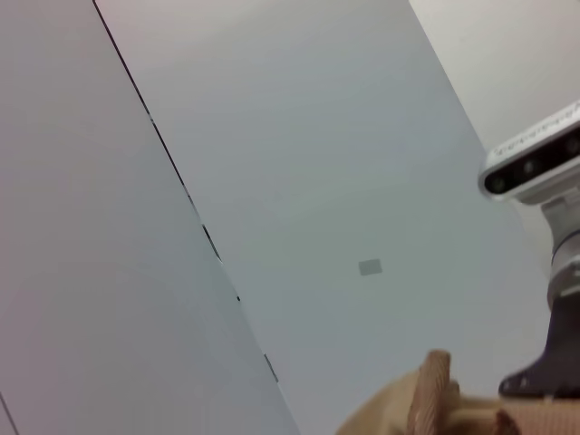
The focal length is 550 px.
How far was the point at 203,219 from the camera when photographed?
846mm

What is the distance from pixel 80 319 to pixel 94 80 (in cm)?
36.7

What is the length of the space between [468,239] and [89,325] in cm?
49.2

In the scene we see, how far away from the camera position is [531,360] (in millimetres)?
742

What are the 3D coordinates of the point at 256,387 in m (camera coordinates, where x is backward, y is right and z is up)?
(-0.791, -0.039, -0.239)

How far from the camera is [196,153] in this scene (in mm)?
843

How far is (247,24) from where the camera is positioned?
80.7 cm

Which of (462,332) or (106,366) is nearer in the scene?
(106,366)

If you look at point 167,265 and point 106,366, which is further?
point 167,265

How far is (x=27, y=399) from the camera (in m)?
0.475

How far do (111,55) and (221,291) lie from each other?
0.392m

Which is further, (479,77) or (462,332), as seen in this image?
(479,77)

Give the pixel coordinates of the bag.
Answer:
(426, 408)

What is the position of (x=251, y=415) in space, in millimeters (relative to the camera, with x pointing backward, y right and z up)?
(-751, -44, -265)

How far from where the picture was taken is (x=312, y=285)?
2.668ft

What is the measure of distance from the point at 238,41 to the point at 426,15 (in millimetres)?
498

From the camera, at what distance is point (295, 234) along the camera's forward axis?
2.670ft

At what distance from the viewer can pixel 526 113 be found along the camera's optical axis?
108.2 cm
